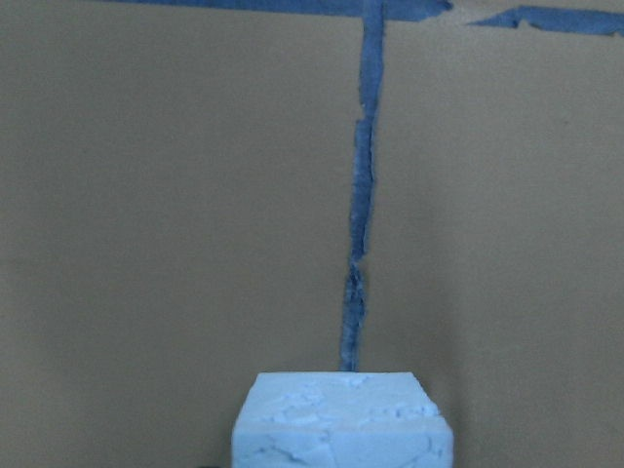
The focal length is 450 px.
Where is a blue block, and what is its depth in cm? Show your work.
Position in the image: (317, 419)
Edge pixels: (237, 420), (444, 420)
Apparent size = 444 - 237 = 207 px
Actual size: about 6.1 cm
Distance from the camera = focal length * actual size / apparent size = 450 * 6.1 / 207 = 13.3 cm
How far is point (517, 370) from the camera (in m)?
0.187
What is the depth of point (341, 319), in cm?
18.7
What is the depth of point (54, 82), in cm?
18.7
